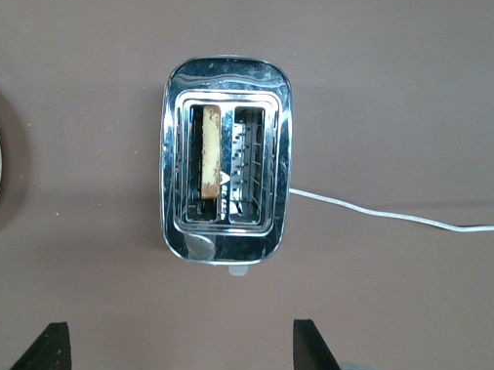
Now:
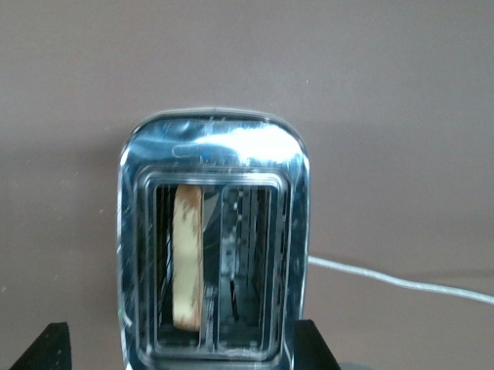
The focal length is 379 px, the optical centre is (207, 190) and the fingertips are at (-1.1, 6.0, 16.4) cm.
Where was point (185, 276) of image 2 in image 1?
[210, 153]
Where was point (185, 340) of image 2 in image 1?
[205, 218]
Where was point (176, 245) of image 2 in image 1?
[205, 135]
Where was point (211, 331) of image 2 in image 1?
[225, 208]
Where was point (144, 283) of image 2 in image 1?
[180, 175]
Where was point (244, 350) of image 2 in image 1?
[247, 223]
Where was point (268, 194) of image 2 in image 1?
[265, 114]
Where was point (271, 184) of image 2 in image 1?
[267, 106]
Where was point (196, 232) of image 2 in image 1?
[218, 127]
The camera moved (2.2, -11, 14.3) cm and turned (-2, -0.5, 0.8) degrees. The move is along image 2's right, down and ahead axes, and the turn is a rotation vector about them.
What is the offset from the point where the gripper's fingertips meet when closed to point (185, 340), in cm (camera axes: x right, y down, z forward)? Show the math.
In image 1: (205, 218)
Lens distortion: small
Without the rotation = (205, 218) rotated by (2, 0.5, -0.8) degrees = (209, 205)
Parallax in y = 205 − 340 = -135 px
Pixels from centre = 205 − 190 = 15 px
Depth = (focal length × move down − pixels from centre × move ahead) / parallax = (379 × (-11) − 15 × 14.3) / (-135) = (-4169 − 214.5) / (-135) = -4383.5 / (-135) = 32.5 cm
Right of the camera = (x − centre x) × depth / focal length = (185 − 207) × 32.5 / 379 = -1.9 cm
Down from the camera = (y − centre y) × depth / focal length = (340 − 190) × 32.5 / 379 = 12.9 cm
From the fingertips = (right, down, depth) − fingertips = (-1.9, 12.9, 32.5) − (-1.1, 6.0, 16.4) = (-0.8, 6.9, 16.1) cm
Between the fingers? no
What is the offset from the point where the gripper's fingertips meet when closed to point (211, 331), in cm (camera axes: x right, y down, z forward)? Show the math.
In image 1: (225, 208)
Lens distortion: small
Without the rotation = (225, 208) rotated by (2, 0.5, -0.8) degrees = (228, 194)
Parallax in y = 194 − 331 = -137 px
Pixels from centre = 194 − 190 = 4 px
Depth = (focal length × move down − pixels from centre × move ahead) / parallax = (379 × (-11) − 4 × 14.3) / (-137) = (-4169 − 57.2) / (-137) = -4226.2 / (-137) = 30.8 cm
Right of the camera = (x − centre x) × depth / focal length = (211 − 207) × 30.8 / 379 = 0.3 cm
Down from the camera = (y − centre y) × depth / focal length = (331 − 190) × 30.8 / 379 = 11.5 cm
From the fingertips = (right, down, depth) − fingertips = (0.3, 11.5, 30.8) − (-1.1, 6.0, 16.4) = (1.4, 5.5, 14.4) cm
Between the fingers? no
